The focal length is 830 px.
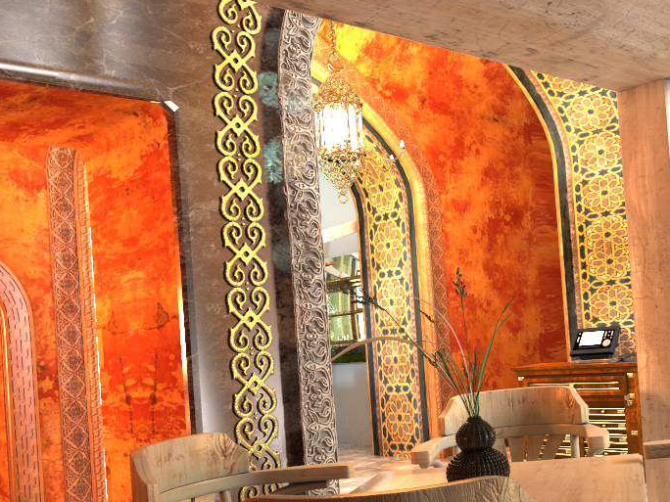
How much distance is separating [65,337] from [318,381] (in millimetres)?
3307

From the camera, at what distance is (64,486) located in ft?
23.5

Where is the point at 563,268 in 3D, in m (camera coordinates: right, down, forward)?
(2.19, 0.16, 7.86)

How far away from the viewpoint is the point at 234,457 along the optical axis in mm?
3143

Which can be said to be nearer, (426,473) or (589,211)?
(426,473)

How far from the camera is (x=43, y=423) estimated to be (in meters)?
7.15

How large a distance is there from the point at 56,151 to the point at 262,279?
11.4 feet

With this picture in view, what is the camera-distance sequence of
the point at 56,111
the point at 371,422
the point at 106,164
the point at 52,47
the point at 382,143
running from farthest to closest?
the point at 371,422 > the point at 382,143 > the point at 106,164 > the point at 56,111 > the point at 52,47

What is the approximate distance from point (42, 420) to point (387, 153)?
178 inches

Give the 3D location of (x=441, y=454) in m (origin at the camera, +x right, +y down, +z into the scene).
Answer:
(1.21, 2.30, 9.32)

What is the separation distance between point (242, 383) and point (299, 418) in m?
0.40

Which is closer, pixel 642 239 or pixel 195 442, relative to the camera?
pixel 195 442

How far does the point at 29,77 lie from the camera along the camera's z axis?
13.7 ft

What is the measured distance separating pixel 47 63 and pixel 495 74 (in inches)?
283

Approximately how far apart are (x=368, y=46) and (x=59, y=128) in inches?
197

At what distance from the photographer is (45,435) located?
281 inches

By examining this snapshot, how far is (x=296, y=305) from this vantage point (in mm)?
4666

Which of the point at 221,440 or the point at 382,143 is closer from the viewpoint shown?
the point at 221,440

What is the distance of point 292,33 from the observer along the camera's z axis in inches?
192

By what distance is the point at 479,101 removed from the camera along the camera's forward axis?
10.4 m

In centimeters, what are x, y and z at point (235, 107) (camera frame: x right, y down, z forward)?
(-52, -76, 473)

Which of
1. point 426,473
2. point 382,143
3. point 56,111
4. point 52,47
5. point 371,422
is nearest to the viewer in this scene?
point 426,473

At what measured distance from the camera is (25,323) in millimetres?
7147
